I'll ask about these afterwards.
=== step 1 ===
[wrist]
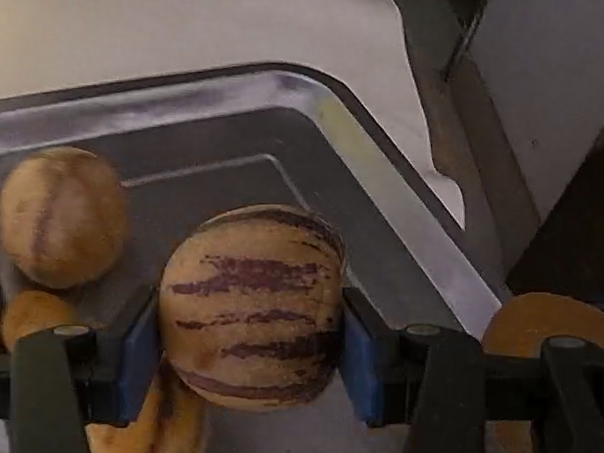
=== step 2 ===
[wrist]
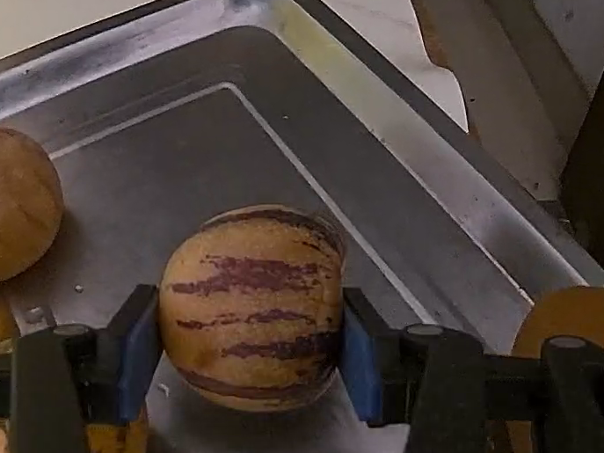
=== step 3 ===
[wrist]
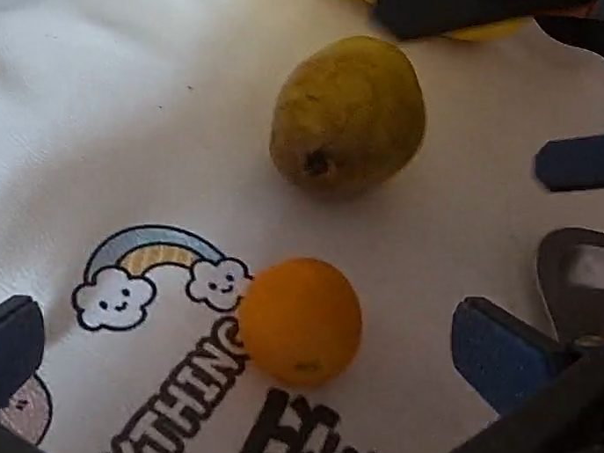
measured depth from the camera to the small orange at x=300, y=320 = 159 mm.
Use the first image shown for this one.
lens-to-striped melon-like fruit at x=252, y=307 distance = 129 mm.
